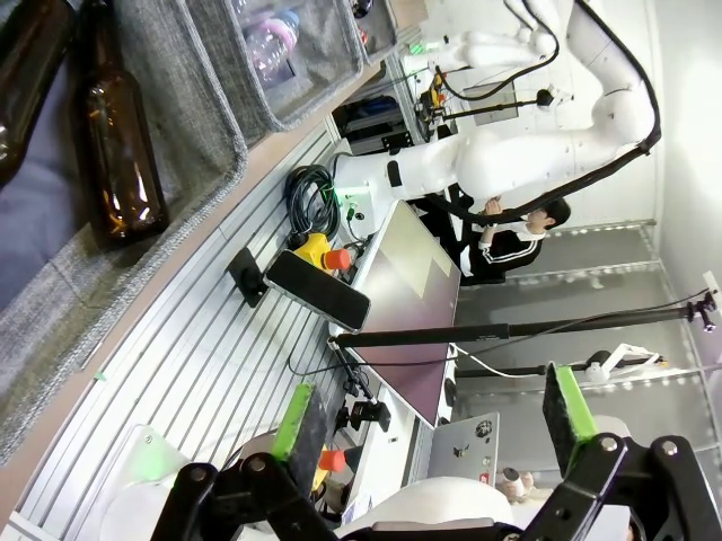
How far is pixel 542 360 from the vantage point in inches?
107.74

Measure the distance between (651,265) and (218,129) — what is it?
12.033 ft

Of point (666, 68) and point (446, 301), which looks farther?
point (666, 68)

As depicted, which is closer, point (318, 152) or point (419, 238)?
point (318, 152)

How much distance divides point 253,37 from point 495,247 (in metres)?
2.229

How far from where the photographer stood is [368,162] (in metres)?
0.874

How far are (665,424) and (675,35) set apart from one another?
8.844 feet

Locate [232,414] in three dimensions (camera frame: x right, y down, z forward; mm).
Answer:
(-186, 198, 549)

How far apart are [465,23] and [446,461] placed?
2.851 m

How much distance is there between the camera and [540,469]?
7.098 ft

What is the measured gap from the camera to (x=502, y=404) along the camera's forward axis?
260.0 centimetres

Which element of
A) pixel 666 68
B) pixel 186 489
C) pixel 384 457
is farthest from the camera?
pixel 666 68

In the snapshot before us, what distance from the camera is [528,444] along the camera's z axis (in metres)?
2.314

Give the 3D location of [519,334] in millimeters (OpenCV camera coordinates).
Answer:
(222, 81, 544)

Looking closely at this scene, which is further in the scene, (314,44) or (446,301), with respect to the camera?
(446,301)

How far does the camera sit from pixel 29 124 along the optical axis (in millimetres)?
163

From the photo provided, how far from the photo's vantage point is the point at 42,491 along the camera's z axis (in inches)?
10.55

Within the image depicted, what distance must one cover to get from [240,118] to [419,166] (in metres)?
0.561

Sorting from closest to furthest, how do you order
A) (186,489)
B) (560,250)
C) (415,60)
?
(186,489) → (415,60) → (560,250)

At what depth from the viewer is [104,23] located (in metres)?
0.217

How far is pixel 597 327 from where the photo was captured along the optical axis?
19.57 inches

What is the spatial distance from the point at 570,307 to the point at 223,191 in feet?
10.640

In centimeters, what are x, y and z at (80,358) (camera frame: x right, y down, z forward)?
(-13.5, 3.9, 16.2)
